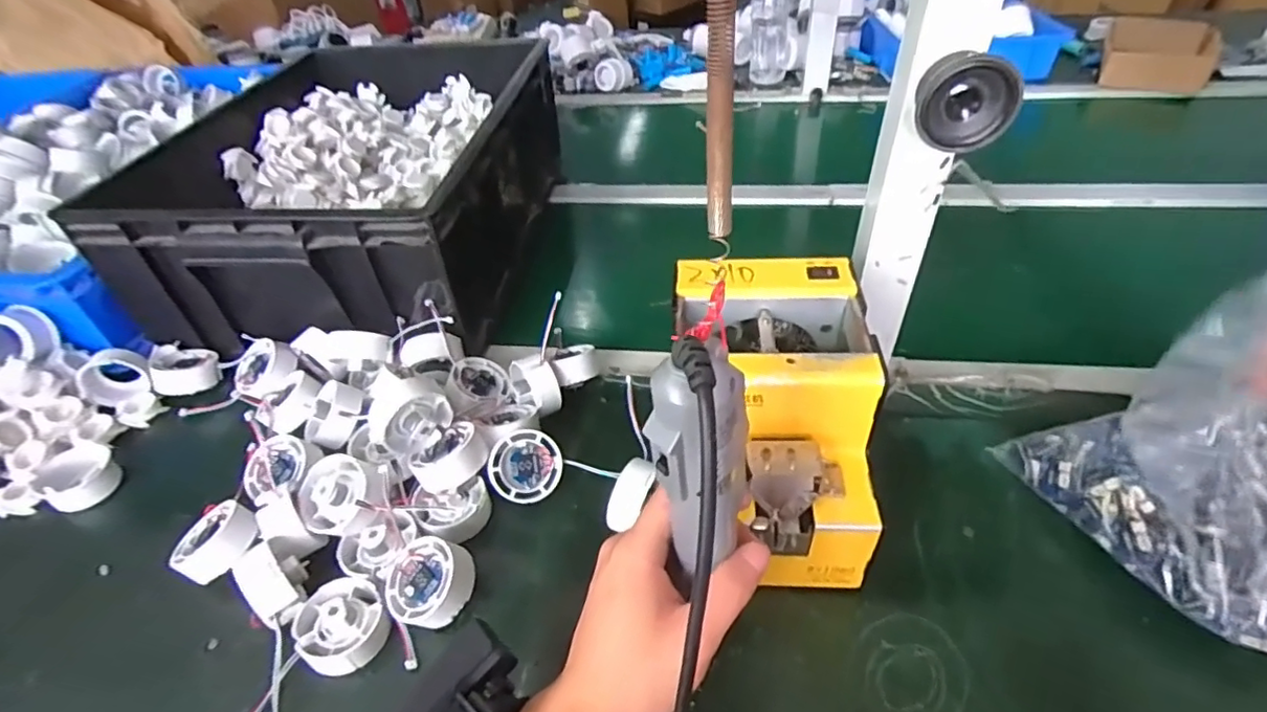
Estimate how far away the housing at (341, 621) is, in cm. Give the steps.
Edge pixels: (291, 626), (391, 626)
Actual size ~ 6.5 cm
Apparent size = 391 - 291 = 100 px
Focal length ~ 620 px
Depth = focal length * actual size / apparent size = 620 * 6.5 / 100 = 40.3 cm
